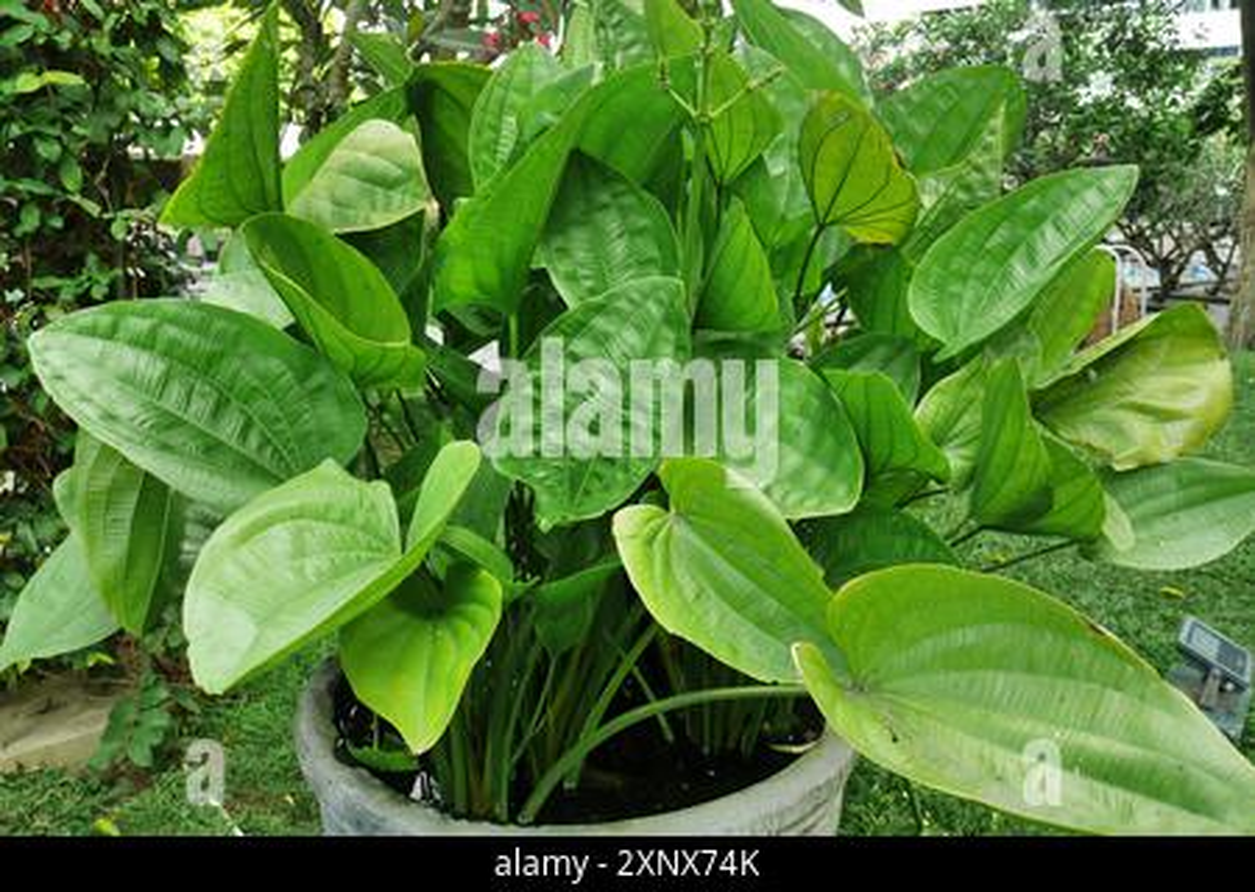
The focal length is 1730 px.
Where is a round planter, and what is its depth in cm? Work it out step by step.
Position in the image: (715, 818)
Endpoints: (308, 779), (838, 812)
Span in the image = sqrt((838 - 308)**2 + (812 - 779)**2) = 531 px
Actual span ~ 45.6 cm
Distance from the camera = focal length * actual span / span in the image = 1730 * 45.6 / 531 = 148.6 cm
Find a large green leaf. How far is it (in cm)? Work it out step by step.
Position in the image: (199, 397)
Endpoints: (29, 344), (361, 441)
Span in the image = sqrt((361 - 29)**2 + (441 - 344)**2) = 346 px
Actual span ~ 27.9 cm
Distance from the camera = focal length * actual span / span in the image = 1730 * 27.9 / 346 = 139.5 cm
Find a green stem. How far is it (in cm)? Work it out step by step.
Position in the image: (628, 723)
Endpoints: (520, 812), (801, 687)
Span in the image = sqrt((801 - 520)**2 + (812 - 687)**2) = 308 px
Actual span ~ 27.4 cm
Distance from the camera = focal length * actual span / span in the image = 1730 * 27.4 / 308 = 153.9 cm
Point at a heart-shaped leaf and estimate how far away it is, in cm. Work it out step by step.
Position in the image: (308, 564)
Endpoints: (188, 642), (478, 452)
Span in the image = sqrt((478 - 188)**2 + (642 - 452)**2) = 347 px
Actual span ~ 25.0 cm
Distance from the camera = focal length * actual span / span in the image = 1730 * 25.0 / 347 = 124.6 cm
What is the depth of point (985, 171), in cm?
167.7
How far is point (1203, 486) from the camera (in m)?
1.617
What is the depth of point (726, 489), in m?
1.298
